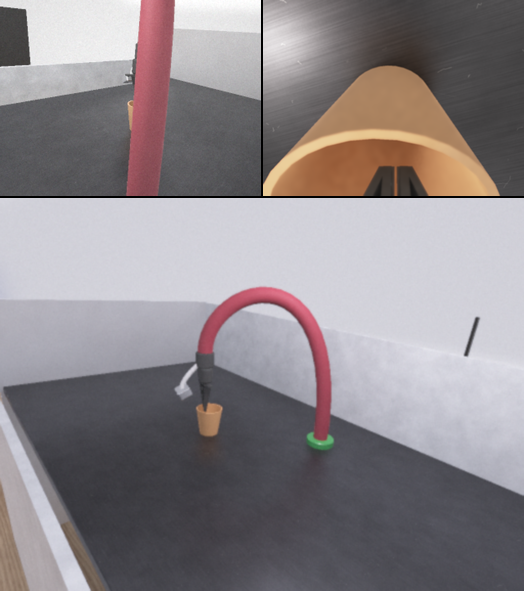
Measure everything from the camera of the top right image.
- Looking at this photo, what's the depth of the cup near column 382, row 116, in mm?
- 71 millimetres
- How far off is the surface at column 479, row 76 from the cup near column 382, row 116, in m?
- 0.099 metres
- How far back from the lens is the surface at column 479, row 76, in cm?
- 14.8 centimetres
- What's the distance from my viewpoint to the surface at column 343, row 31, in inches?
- 5.4 inches
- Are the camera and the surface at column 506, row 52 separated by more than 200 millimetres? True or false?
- False
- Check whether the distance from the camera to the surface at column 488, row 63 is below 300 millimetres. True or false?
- True
